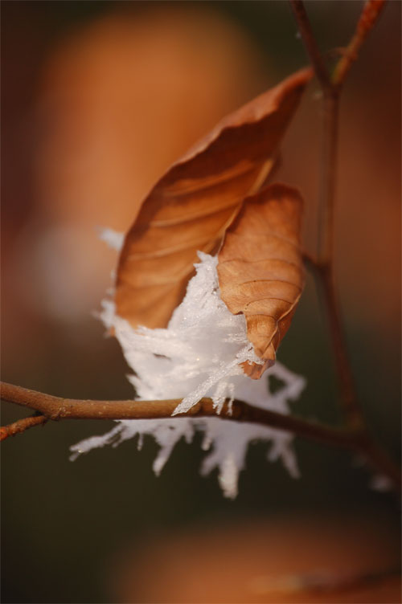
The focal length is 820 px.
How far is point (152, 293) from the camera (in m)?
0.158
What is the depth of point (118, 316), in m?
0.159
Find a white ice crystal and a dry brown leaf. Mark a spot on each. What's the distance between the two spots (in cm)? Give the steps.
White ice crystal: pixel (199, 375), depth ≈ 14.1 cm
Dry brown leaf: pixel (200, 204), depth ≈ 16.0 cm
Offset across the image ≈ 3.2 cm
Depth offset = 16.0 − 14.1 = 1.9 cm
Total distance = √(offset across the image² + depth offset²) = √(3.2² + 1.9²) = 3.7 cm
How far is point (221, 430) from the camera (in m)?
0.160
